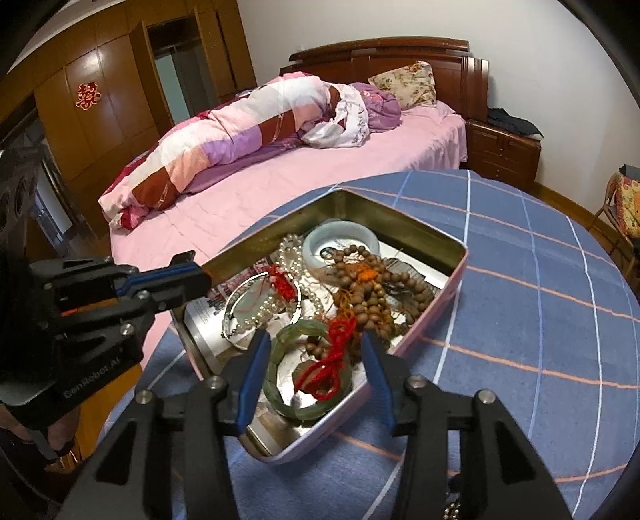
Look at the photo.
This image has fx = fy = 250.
Which is the far one, point (439, 186) or point (229, 354)? Point (439, 186).
Now determine: point (318, 100) or point (182, 118), which is farther from the camera? Point (182, 118).
How far away from the viewer does point (391, 247) sit? 0.225 m.
For this image, determine the depth of point (428, 347). 0.160 m.
What's the distance from my viewpoint to point (300, 104)? 0.802 m.
Give me the direct distance from point (318, 100) to point (300, 104). 0.104 m.
